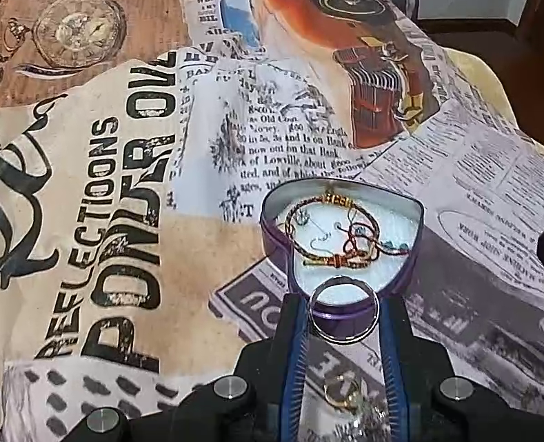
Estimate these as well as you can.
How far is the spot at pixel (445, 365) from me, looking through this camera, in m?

~0.086m

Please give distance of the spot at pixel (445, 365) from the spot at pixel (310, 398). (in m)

~0.131m

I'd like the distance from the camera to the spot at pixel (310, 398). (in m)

~0.202m

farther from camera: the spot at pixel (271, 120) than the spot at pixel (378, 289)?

Yes

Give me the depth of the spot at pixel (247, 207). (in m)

~0.292m

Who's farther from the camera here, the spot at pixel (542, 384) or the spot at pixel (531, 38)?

The spot at pixel (531, 38)

